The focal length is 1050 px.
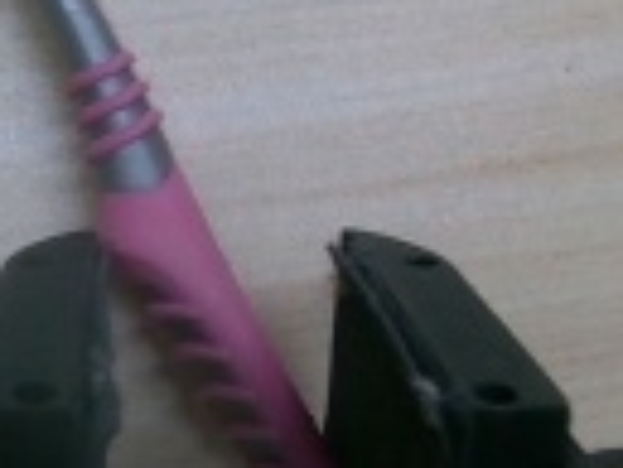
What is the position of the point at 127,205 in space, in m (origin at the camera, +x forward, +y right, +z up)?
(0.094, -0.017, 0.003)

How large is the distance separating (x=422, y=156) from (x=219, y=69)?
27mm

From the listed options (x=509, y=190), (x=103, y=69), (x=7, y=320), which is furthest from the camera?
(x=509, y=190)

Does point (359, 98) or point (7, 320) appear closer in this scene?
point (7, 320)

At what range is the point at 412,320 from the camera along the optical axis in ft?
0.277

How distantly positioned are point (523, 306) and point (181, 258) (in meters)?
0.053

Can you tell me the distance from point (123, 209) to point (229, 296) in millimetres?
13

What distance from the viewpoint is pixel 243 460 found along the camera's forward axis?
10.9cm

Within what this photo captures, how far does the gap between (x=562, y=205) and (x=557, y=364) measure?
0.064ft

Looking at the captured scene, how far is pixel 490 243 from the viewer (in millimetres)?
132

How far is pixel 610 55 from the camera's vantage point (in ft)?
0.461

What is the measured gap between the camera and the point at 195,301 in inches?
3.72

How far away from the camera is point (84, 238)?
9.3 centimetres

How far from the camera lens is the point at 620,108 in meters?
0.140

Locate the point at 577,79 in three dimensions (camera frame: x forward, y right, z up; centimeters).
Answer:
(13.8, 3.2, 1.9)

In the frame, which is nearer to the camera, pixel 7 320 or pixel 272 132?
pixel 7 320

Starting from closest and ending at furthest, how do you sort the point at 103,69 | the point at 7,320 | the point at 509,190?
the point at 7,320, the point at 103,69, the point at 509,190

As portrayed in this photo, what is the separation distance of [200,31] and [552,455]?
6.7cm

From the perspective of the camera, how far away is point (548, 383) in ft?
0.255

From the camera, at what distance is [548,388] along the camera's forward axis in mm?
77

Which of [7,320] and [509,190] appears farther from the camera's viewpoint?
[509,190]

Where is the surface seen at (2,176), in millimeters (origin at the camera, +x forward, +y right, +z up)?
(111, -34, 6)

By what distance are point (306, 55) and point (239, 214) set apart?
0.021 meters
